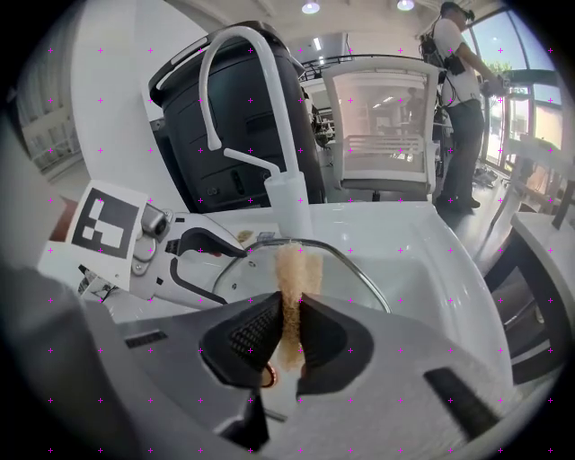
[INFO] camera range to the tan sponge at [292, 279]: 9.5 cm
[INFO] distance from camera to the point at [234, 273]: 25.3 cm
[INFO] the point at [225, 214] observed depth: 34.6 cm
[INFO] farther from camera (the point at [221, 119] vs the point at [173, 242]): the point at [221, 119]
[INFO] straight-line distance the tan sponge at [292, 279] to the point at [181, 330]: 7.4 cm
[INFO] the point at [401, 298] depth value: 16.2 cm
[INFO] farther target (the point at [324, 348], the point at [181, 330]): the point at [324, 348]
